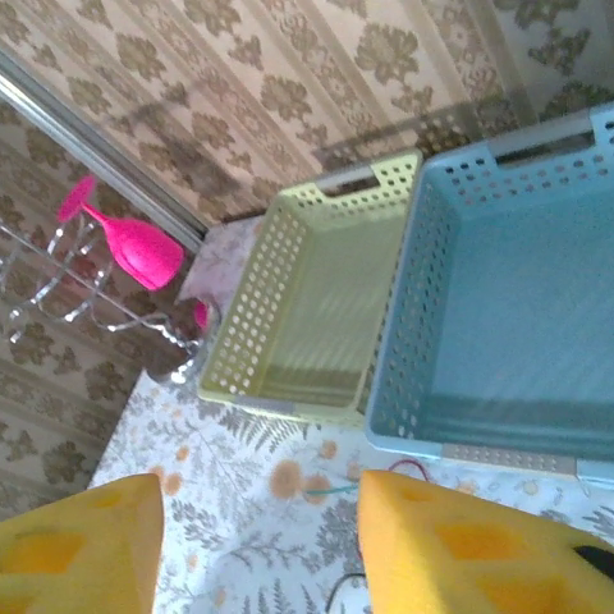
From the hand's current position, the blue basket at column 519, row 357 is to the right.
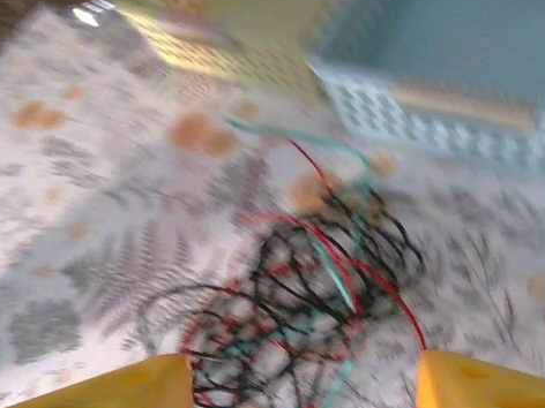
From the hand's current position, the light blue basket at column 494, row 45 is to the right.
